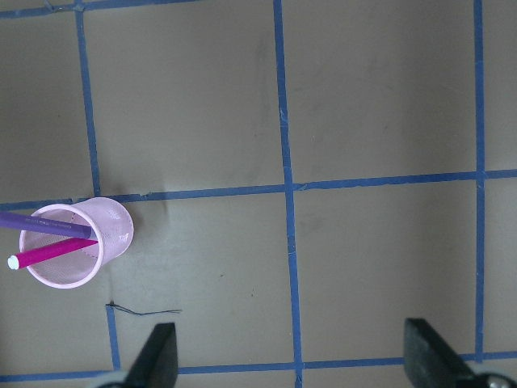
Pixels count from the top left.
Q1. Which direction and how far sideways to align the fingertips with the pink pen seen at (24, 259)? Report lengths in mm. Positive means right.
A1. -252

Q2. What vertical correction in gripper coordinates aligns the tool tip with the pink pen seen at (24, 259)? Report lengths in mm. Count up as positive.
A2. -33

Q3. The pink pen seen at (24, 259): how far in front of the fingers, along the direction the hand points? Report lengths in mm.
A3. 217

